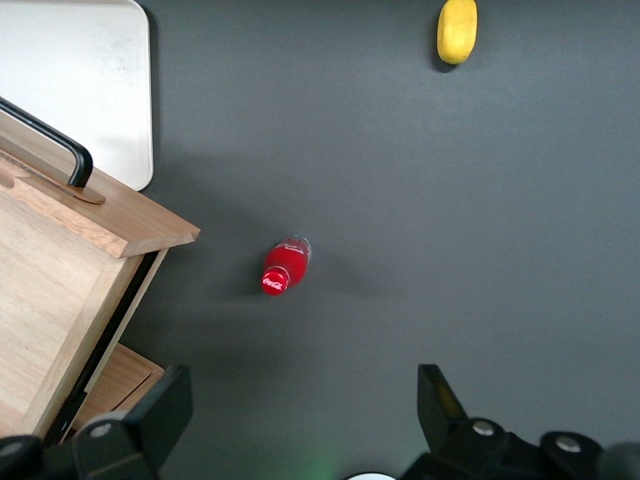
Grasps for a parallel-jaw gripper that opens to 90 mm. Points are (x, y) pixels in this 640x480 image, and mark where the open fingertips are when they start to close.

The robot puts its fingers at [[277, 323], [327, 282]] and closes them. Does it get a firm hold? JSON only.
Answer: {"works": false, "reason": "misses"}

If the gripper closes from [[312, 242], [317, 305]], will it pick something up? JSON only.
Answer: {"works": false, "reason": "misses"}

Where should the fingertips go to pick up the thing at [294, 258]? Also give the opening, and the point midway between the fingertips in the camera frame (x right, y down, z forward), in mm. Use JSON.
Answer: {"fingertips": [[257, 254], [306, 293]], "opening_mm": 71, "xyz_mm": [-48, 38, 438]}

